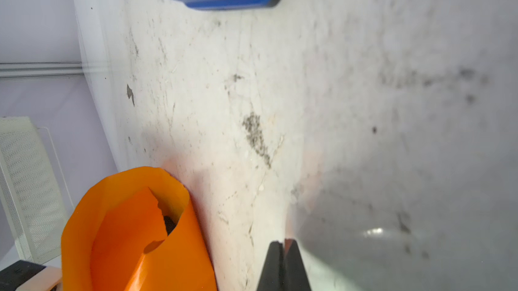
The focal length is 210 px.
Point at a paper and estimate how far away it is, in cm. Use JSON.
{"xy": [143, 257], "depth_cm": 13.4}
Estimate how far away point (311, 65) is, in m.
0.072
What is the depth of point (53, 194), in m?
0.519
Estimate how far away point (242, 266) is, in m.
0.152
